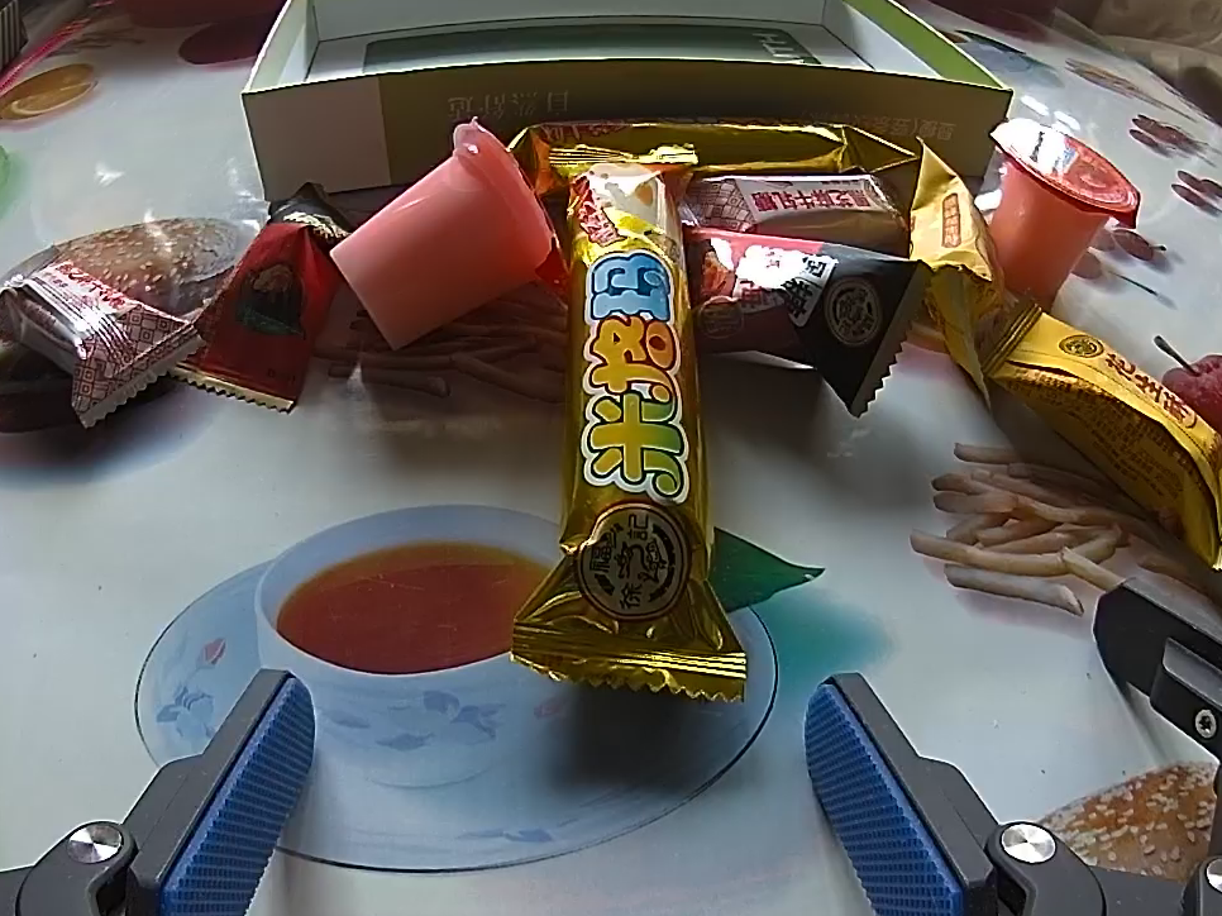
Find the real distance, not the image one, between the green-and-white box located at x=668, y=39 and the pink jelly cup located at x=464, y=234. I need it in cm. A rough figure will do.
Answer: Around 20 cm.
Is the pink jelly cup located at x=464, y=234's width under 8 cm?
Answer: Yes.
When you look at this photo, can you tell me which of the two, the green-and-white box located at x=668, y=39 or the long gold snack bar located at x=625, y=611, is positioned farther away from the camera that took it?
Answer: The green-and-white box.
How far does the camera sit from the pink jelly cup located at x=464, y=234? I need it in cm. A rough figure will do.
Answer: Around 16 cm.
